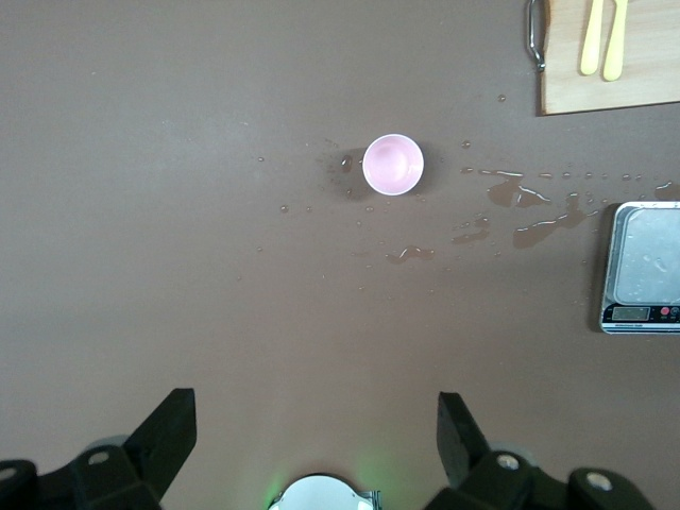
Operator: I need to know if the surface at 614,139 is closer than 200 millimetres to the camera. Yes or no?
Robot: No.
Operator: What's the camera depth reading for the surface at 41,466?
Robot: 740 millimetres.
Operator: In this image, is the surface at 423,494 over 480 millimetres away from the camera? Yes or no?
Robot: Yes.
